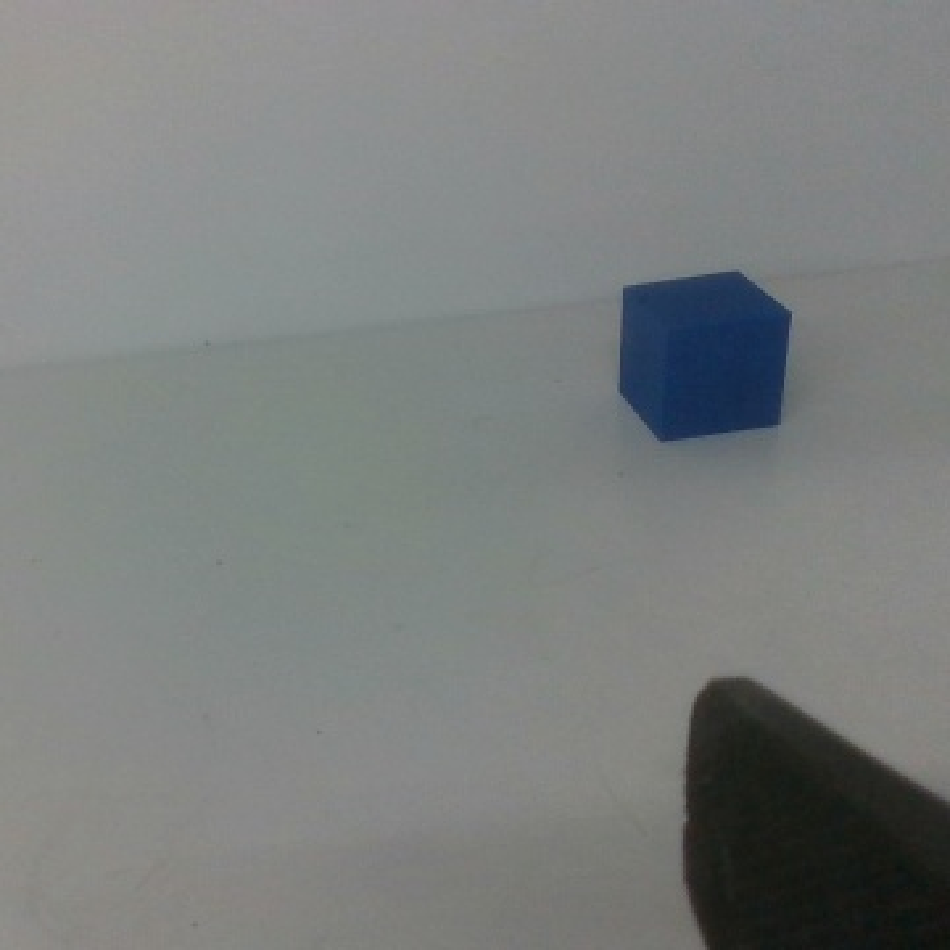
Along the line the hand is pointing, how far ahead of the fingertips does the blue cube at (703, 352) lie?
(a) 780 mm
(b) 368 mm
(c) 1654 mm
b
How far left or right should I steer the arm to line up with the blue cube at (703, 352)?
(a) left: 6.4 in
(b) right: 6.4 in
b
